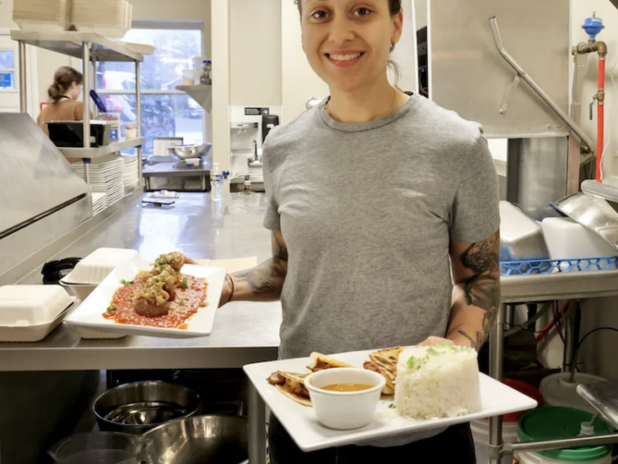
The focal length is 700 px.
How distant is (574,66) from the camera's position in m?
2.91

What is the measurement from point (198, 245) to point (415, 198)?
1.65m

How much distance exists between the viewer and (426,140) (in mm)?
1286

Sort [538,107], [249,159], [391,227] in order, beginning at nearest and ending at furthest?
1. [391,227]
2. [538,107]
3. [249,159]

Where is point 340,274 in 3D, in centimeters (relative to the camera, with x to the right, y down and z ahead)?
(6, 8, 130)

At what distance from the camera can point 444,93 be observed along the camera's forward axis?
2714 millimetres

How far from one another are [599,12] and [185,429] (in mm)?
2462

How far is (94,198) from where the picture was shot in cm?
328

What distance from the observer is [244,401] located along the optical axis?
2679 mm

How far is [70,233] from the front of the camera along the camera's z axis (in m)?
2.71

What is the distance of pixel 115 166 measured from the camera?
12.2 ft

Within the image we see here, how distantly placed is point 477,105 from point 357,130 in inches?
61.8

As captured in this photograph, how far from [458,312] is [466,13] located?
1700mm

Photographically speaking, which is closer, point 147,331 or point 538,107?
point 147,331

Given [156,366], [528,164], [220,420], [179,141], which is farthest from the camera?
[179,141]

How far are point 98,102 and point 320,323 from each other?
3343 mm

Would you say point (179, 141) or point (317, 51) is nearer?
point (317, 51)

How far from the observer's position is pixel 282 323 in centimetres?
145

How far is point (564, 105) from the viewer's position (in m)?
2.82

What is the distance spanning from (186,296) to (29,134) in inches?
57.0

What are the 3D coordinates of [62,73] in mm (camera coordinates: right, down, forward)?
(-1844, -1193, 5405)

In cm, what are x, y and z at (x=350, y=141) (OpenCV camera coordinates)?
(8, -17, 133)

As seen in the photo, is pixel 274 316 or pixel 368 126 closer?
pixel 368 126
